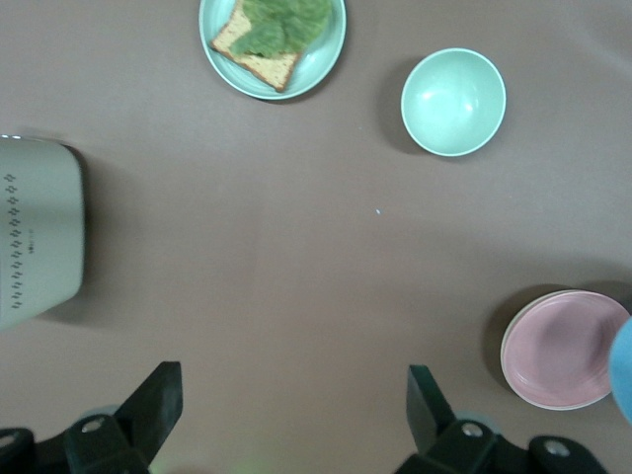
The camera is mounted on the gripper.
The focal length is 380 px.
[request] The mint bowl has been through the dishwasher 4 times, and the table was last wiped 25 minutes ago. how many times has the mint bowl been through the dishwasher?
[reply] The mint bowl has been through the dishwasher 4 times.
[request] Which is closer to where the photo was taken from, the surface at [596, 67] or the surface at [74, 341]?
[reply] surface at [596, 67]
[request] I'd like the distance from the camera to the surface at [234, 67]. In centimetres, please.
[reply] 54.7
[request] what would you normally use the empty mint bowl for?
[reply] It's normally used for holding or serving food.
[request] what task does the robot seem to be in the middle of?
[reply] It seems to be putting together a sandwich.
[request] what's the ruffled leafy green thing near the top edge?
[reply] It looks like a piece of lettuce.
